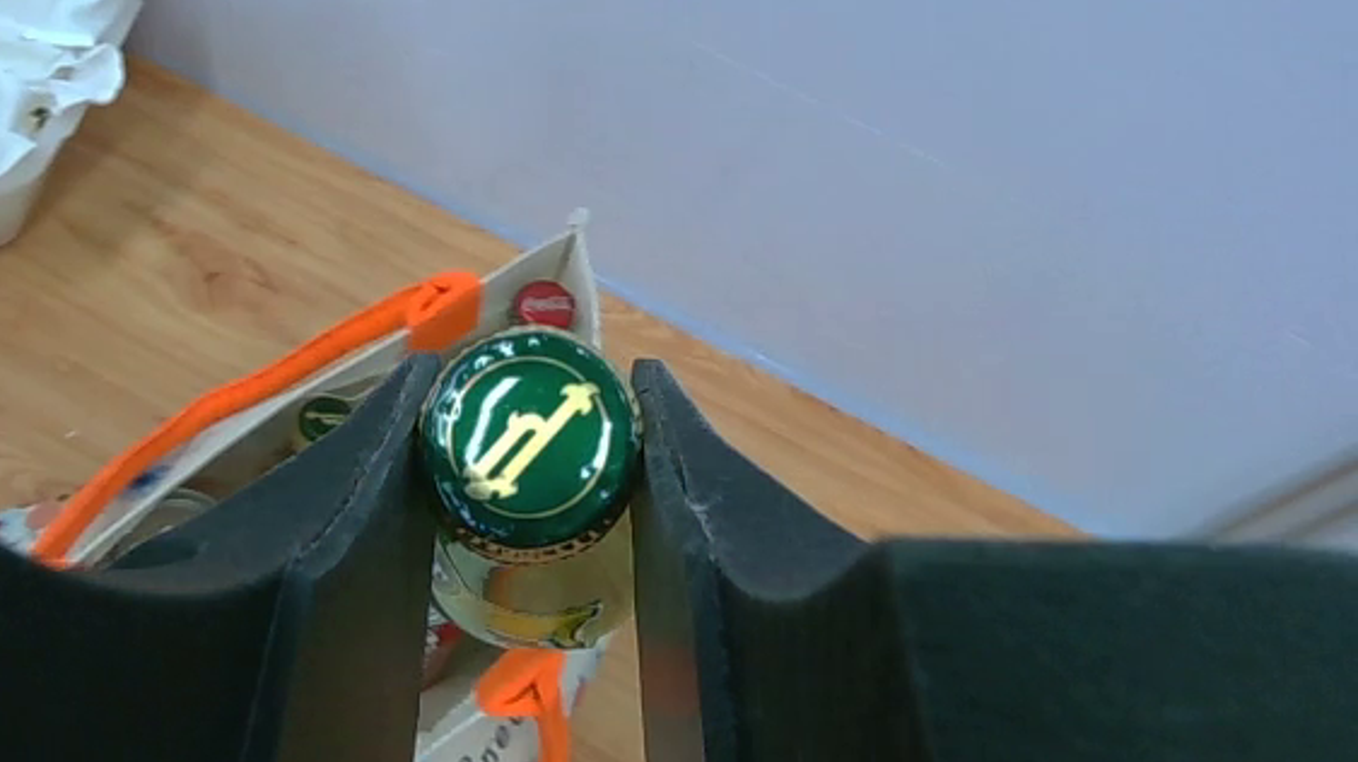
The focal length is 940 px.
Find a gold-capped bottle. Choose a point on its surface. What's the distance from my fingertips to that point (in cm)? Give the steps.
Where the fingertips would meet: pixel (538, 380), depth ≈ 14.9 cm
Gold-capped bottle: pixel (529, 420), depth ≈ 11.3 cm
Forward = object depth - fingertip depth = 11.3 - 14.9 = -3.6 cm
Right of the fingertips ≈ 0.0 cm
Down from the fingertips ≈ 0.0 cm
Total distance = √(forward² + right² + down²) = √((-3.6)² + 0.0² + 0.0²) = 3.6 cm
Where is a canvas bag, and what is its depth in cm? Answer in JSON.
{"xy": [191, 469], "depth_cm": 39.0}
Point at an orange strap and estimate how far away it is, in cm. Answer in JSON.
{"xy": [437, 309], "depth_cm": 38.6}
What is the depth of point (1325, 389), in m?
0.579
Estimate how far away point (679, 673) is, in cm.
3.1
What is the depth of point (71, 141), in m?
0.694
